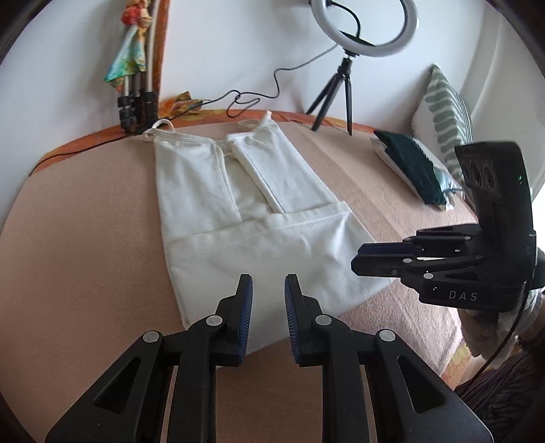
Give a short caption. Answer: White sleeveless top laid on a brown table
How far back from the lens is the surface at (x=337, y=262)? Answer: 0.194 m
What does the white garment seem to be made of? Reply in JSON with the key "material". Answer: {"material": "fabric"}
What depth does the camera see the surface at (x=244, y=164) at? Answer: 0.260 m
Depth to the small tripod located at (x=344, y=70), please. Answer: 0.354 m
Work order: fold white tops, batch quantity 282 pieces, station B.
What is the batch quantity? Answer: 282 pieces
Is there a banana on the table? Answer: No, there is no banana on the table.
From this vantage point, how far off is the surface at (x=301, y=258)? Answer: 0.188 m
